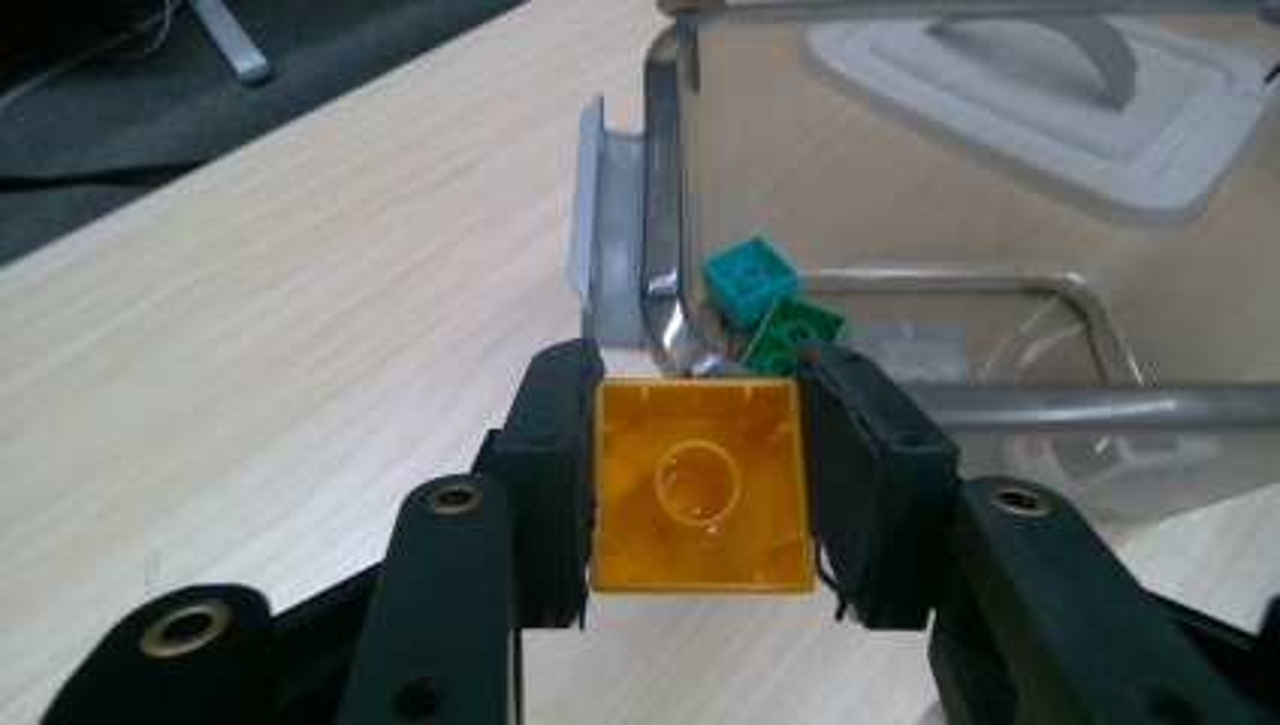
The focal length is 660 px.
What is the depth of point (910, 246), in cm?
33.6
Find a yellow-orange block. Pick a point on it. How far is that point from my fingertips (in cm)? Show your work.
Where the fingertips would meet: pixel (695, 406), depth ≈ 11.4 cm
Yellow-orange block: pixel (698, 457), depth ≈ 8.8 cm
Forward = object depth − fingertip depth = 8.8 − 11.4 = -2.6 cm
Right of the fingertips ≈ -0.2 cm
Down from the fingertips ≈ 0.5 cm
Straight-line distance = √(forward² + right² + down²) = √((-2.6)² + (-0.2)² + 0.5²) = 2.7 cm
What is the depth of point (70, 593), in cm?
25.7
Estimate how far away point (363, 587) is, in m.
0.069
